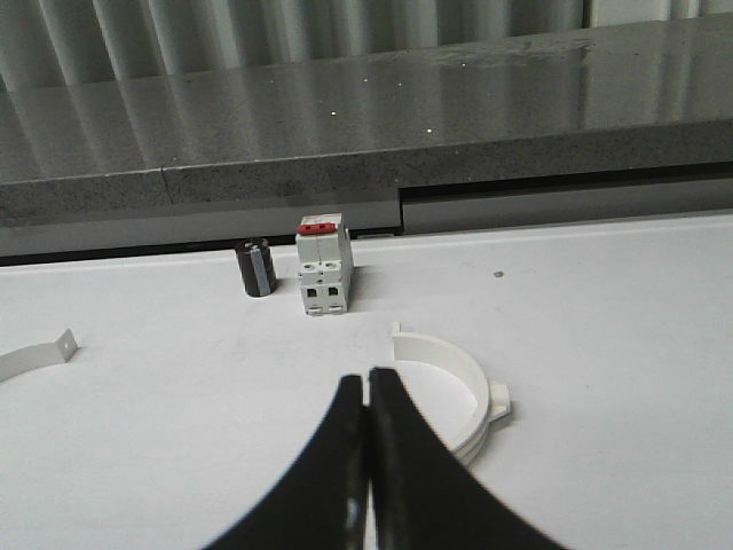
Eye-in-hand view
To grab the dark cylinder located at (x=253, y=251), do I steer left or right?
Confirmed: left.
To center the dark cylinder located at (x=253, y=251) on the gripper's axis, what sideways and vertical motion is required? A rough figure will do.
Move the gripper 0.10 metres to the left and 0.09 metres down.
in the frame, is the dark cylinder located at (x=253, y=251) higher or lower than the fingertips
In the frame, the dark cylinder located at (x=253, y=251) appears higher than the fingertips.
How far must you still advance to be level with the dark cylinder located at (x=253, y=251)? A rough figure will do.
Approx. 0.36 metres.
